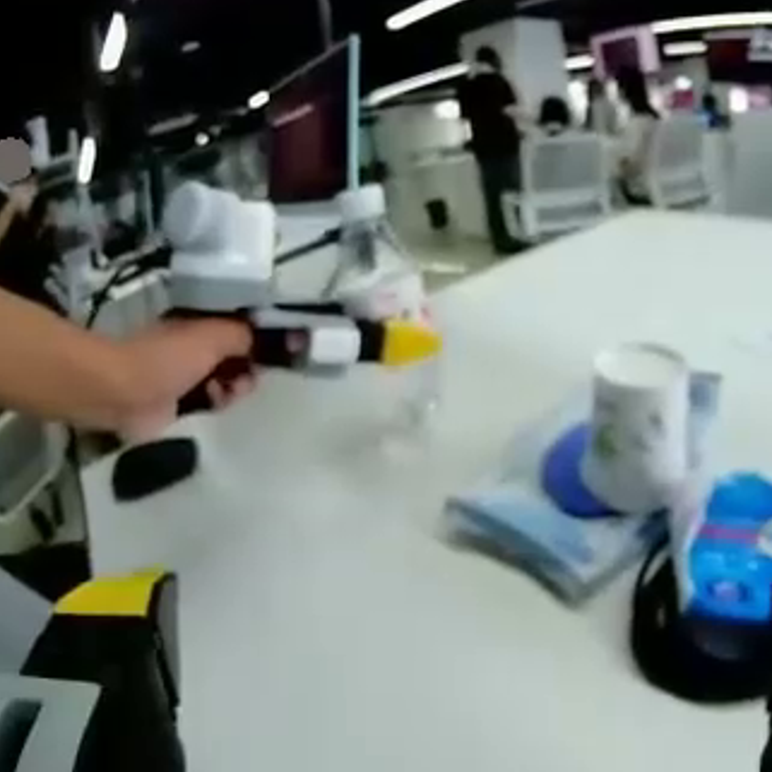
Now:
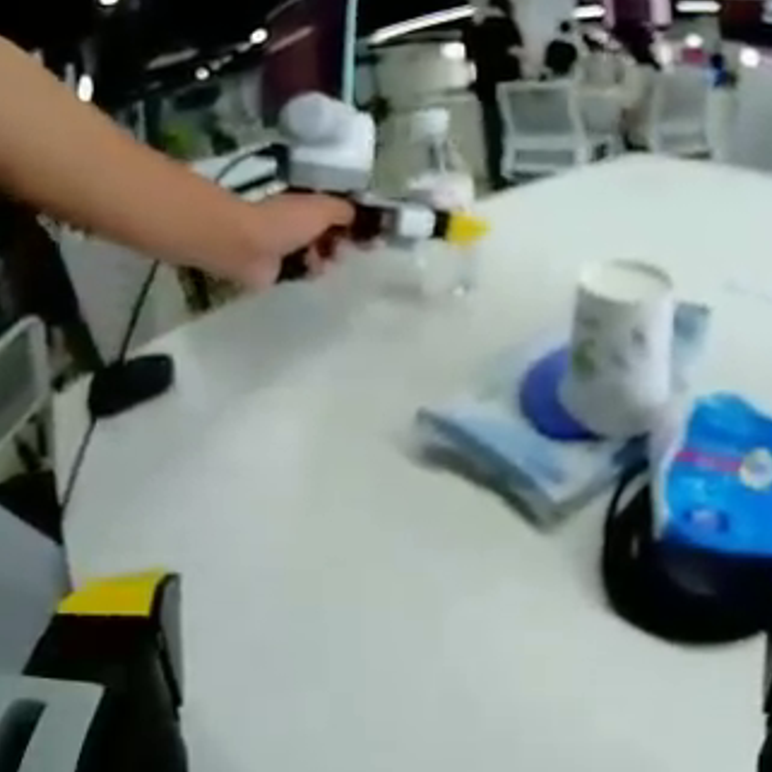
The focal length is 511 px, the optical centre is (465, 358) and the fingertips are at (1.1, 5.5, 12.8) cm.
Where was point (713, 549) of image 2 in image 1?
[736, 618]
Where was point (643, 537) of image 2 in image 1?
[669, 610]
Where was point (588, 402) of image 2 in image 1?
[610, 483]
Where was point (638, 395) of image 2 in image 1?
[657, 473]
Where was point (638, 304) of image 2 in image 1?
[655, 390]
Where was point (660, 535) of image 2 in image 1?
[685, 609]
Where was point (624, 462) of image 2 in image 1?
[647, 538]
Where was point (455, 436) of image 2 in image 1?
[484, 522]
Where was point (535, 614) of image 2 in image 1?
[566, 686]
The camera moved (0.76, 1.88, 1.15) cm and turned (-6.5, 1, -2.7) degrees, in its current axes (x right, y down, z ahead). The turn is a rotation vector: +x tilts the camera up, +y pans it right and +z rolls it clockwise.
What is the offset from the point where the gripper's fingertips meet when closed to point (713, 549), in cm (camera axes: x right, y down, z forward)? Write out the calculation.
Match in image 1: (736, 618)
Lens distortion: too large to triangulate
Estimated depth ≈ 17.3 cm
Right of the camera ≈ 9.7 cm
Down from the camera ≈ 7.5 cm
Offset = (right, down, depth) - fingertips = (9.7, 7.5, 17.3) - (1.1, 5.5, 12.8) = (8.6, 2.0, 4.5) cm
Between the fingers? no
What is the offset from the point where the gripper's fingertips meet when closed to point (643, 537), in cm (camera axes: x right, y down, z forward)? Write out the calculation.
Match in image 1: (669, 610)
Lens distortion: too large to triangulate
Estimated depth ≈ 21.8 cm
Right of the camera ≈ 8.3 cm
Down from the camera ≈ 8.3 cm
Offset = (right, down, depth) - fingertips = (8.3, 8.3, 21.8) - (1.1, 5.5, 12.8) = (7.2, 2.8, 9.0) cm
Between the fingers? no
